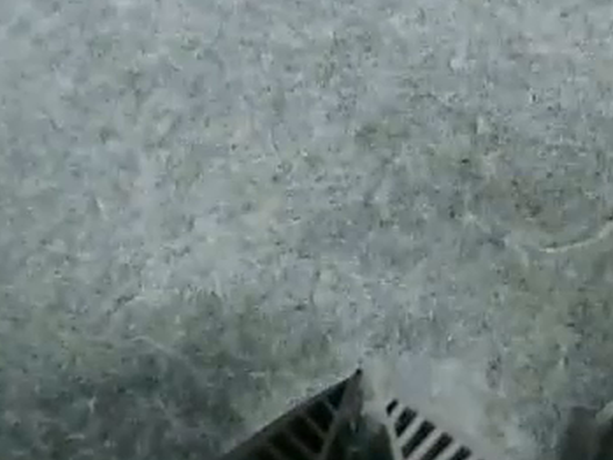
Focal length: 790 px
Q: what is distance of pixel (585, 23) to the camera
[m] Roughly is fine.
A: about 0.22 m
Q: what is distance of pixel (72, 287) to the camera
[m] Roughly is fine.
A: about 0.20 m
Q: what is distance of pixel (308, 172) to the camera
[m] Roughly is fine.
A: about 0.21 m
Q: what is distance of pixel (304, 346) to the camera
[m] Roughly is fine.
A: about 0.19 m
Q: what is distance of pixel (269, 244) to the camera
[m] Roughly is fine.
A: about 0.20 m
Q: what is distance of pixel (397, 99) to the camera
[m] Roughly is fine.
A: about 0.22 m
